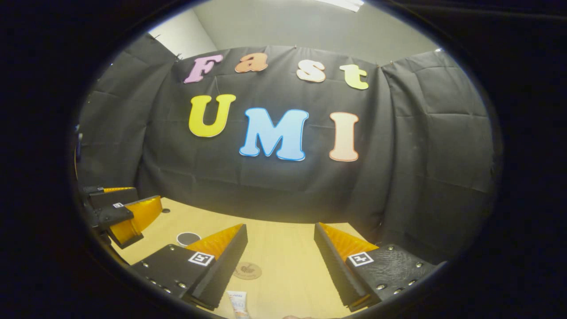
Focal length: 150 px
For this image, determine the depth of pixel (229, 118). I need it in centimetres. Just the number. 74.0
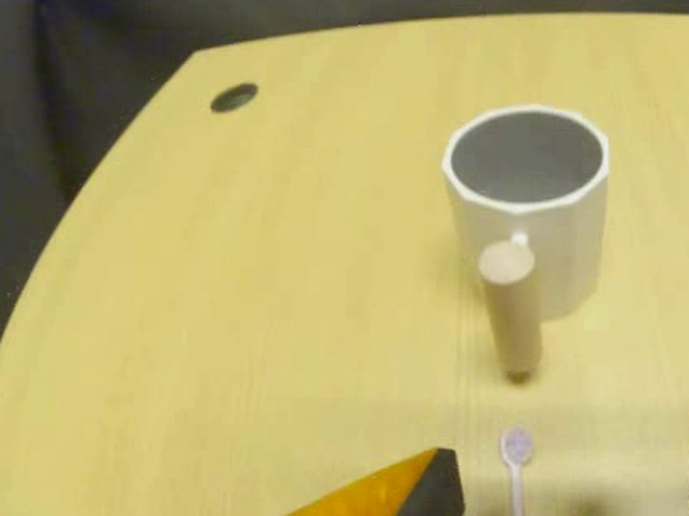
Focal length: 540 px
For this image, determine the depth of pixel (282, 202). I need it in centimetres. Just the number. 41.4
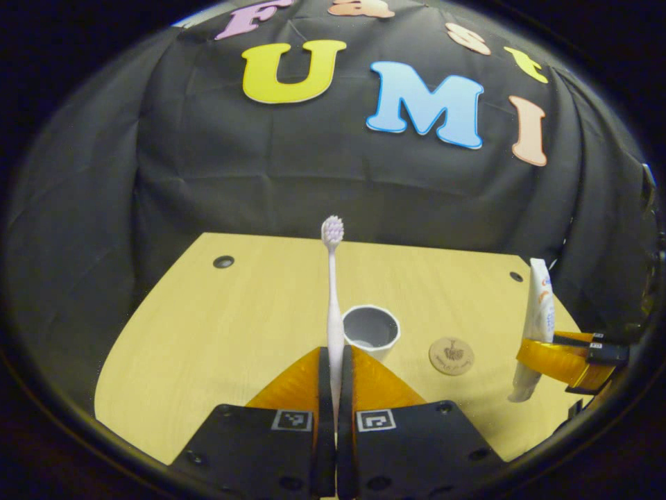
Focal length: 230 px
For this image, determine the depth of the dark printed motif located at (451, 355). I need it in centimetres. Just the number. 33.5
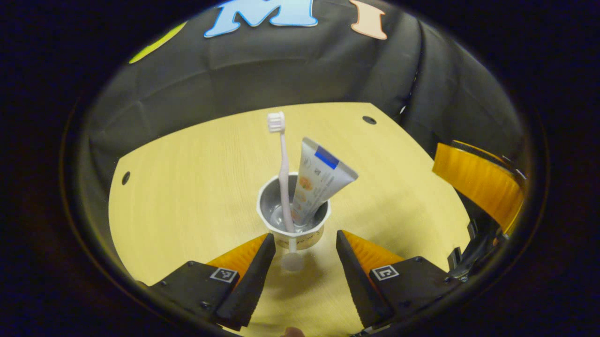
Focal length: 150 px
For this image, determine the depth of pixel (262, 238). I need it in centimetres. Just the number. 13.0
